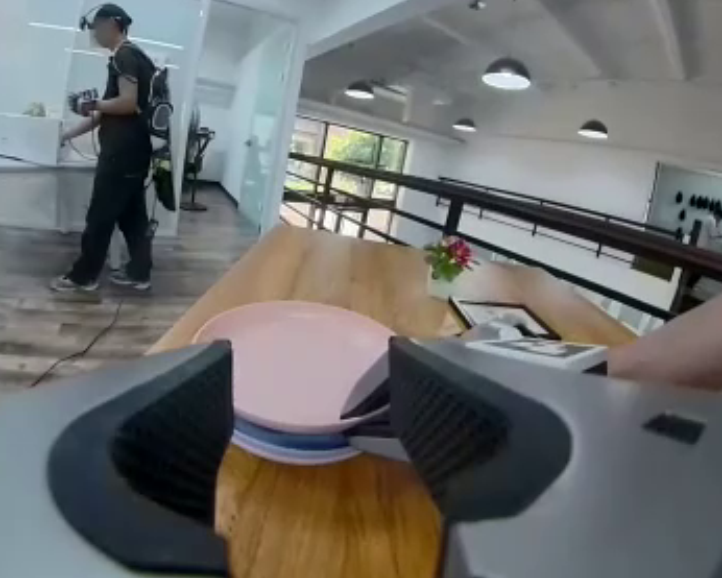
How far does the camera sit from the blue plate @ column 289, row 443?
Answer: 0.27 m
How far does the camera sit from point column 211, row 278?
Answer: 2.19 m
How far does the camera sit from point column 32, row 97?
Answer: 1.35 m
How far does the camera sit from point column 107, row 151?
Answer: 1.22 m
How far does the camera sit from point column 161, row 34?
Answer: 1.71 m
